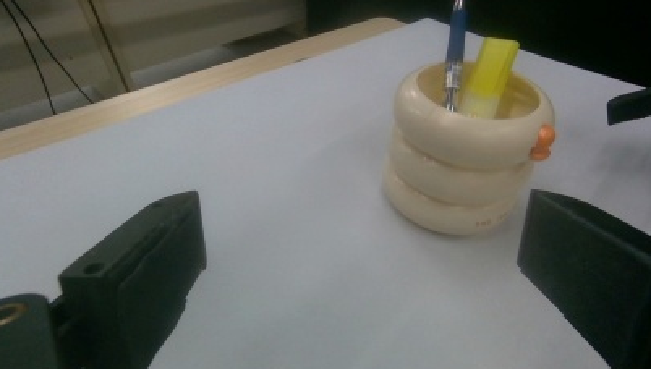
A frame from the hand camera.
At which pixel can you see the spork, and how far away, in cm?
There isn't a spork in this view.

